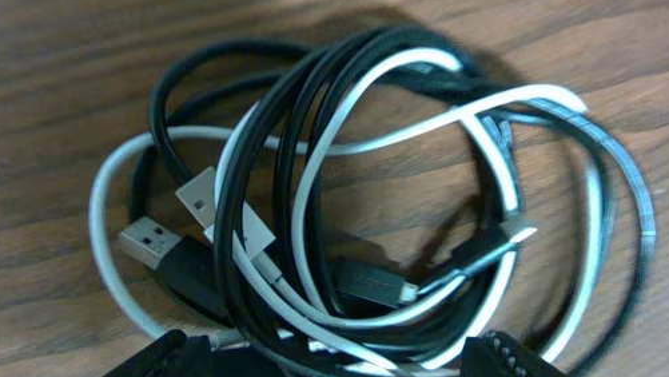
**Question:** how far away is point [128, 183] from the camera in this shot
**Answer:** About 12.5 cm.

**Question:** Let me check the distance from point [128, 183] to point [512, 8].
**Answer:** About 14.1 cm.

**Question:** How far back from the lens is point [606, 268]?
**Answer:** About 16.0 cm.

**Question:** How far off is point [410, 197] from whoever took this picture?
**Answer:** About 14.4 cm.

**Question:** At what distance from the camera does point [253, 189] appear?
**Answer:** About 13.3 cm.

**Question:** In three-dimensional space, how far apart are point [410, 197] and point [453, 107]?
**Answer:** About 3.3 cm.

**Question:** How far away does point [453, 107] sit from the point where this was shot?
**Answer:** About 14.5 cm.

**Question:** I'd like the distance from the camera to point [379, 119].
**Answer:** About 14.3 cm.

